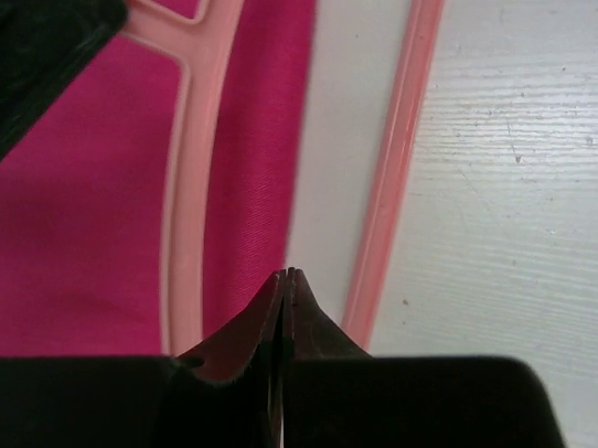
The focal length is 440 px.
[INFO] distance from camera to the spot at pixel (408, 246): 216 millimeters.
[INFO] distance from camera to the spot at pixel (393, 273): 217 millimeters.
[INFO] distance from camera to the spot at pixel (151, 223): 245 millimeters.
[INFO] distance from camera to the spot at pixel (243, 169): 235 millimeters.
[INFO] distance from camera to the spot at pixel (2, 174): 275 millimeters.
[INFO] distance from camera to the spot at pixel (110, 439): 30 millimeters.
